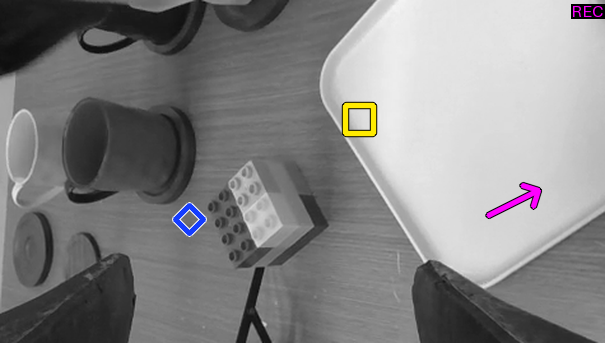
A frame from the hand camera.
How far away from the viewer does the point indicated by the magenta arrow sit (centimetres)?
35.2 centimeters
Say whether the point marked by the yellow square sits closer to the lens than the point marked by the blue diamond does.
yes
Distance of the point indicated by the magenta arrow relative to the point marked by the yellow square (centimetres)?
14.8 centimeters
